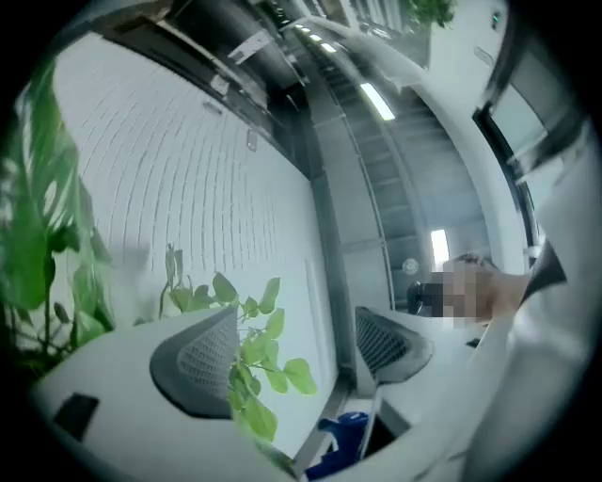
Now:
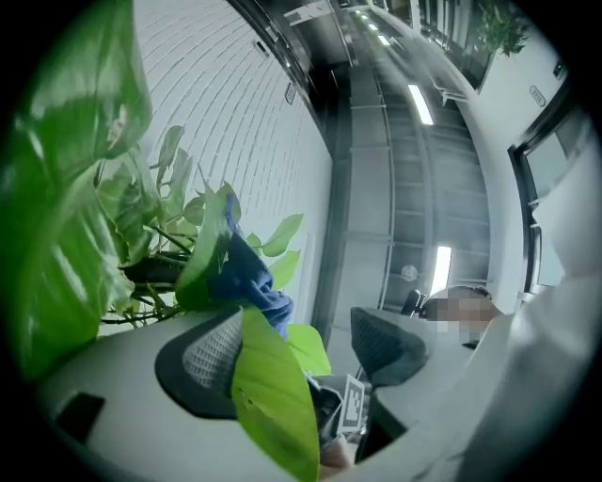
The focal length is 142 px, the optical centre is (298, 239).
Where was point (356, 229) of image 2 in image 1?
[348, 241]
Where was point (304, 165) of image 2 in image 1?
[283, 200]
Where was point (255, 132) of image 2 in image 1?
[229, 194]
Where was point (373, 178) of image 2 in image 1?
[351, 188]
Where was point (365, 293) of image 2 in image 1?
[373, 296]
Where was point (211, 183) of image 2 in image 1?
[205, 255]
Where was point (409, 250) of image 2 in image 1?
[404, 244]
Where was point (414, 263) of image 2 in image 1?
[412, 255]
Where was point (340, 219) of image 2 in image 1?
[333, 234]
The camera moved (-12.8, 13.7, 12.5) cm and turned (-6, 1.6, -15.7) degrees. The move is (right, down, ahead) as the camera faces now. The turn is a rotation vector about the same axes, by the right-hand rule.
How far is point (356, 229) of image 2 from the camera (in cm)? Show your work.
In image 1: (348, 241)
Lens distortion: small
Corrected for the turn = (348, 241) rotated by (6, -1.6, 15.7) degrees = (343, 239)
Parallax in x = 343 - 356 = -13 px
Pixels from centre = 343 - 298 = 45 px
Depth = (focal length · move right - pixels from centre · move ahead) / parallax = (142 · (-12.8) - 45 · 12.5) / (-13) = (-1817.6 - 562.5) / (-13) = -2380.1 / (-13) = 183.1 cm
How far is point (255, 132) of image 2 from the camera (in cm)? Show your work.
In image 1: (229, 194)
Lens distortion: too large to triangulate
Depth ≈ 76.8 cm
